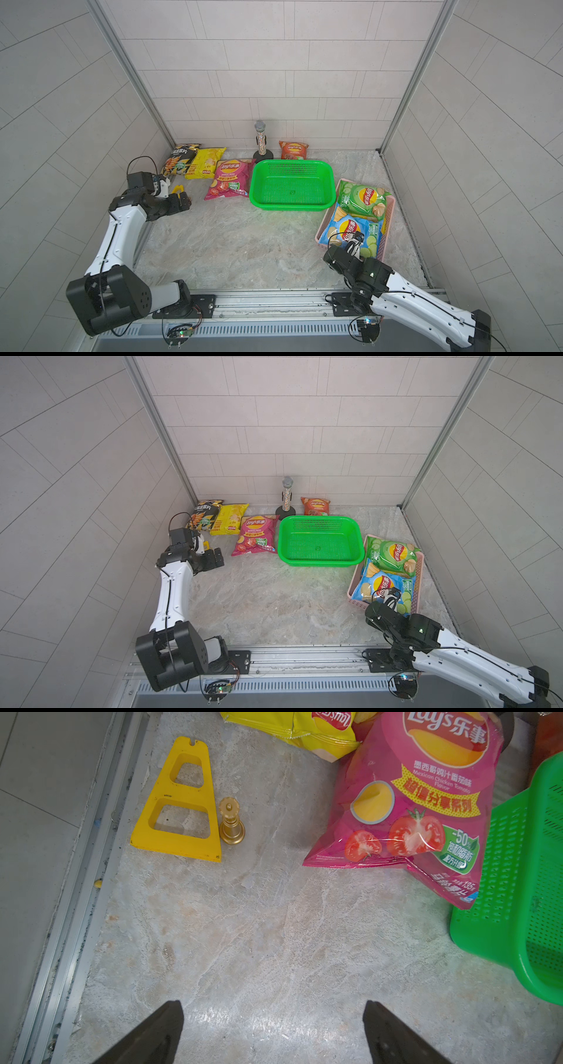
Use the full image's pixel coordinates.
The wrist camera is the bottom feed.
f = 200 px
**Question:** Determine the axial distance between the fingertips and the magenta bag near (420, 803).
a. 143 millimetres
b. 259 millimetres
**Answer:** a

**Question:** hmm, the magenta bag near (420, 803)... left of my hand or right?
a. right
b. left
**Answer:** a

